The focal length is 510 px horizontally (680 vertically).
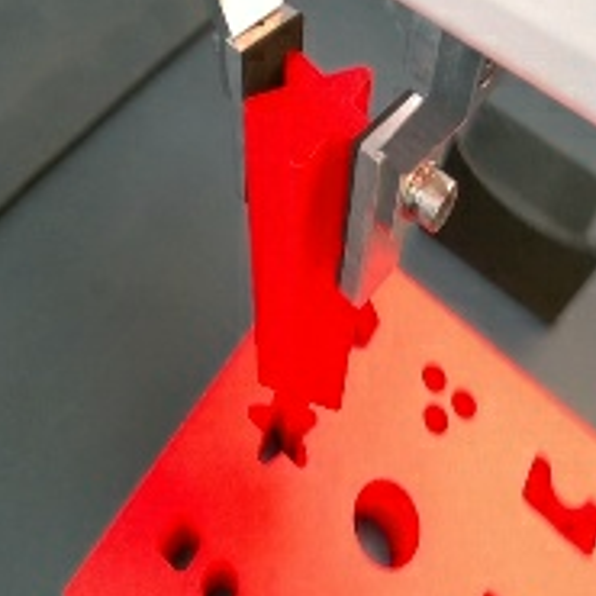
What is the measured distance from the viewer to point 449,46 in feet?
0.345

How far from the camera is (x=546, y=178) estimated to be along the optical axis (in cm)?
43.2

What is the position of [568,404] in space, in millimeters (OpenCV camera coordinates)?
(193, 57, 363)

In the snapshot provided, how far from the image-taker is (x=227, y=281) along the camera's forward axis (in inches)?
14.46

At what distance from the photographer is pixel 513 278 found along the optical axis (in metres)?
0.386

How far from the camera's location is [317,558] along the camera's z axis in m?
0.244

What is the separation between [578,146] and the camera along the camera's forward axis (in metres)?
0.489

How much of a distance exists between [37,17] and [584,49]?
405 mm

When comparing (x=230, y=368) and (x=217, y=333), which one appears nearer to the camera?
(x=230, y=368)

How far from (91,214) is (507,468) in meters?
0.311

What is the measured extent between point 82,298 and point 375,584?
0.780 ft

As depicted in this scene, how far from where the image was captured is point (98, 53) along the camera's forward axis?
408 millimetres

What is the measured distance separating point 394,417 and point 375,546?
0.058 metres

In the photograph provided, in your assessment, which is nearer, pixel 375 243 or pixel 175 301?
pixel 375 243

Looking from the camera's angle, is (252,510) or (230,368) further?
(230,368)

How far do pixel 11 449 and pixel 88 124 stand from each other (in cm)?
20.8

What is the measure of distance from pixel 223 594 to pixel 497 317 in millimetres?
252

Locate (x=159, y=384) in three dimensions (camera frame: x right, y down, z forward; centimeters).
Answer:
(-9.0, 4.3, 32.5)

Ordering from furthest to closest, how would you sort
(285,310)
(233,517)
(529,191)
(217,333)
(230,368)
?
(529,191)
(217,333)
(230,368)
(233,517)
(285,310)

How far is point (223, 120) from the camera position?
437 millimetres

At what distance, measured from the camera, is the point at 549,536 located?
267 millimetres

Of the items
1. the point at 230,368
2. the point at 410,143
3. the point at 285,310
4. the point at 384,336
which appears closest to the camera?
the point at 410,143

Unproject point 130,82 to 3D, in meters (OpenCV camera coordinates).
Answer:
(-0.143, -0.138, 0.430)
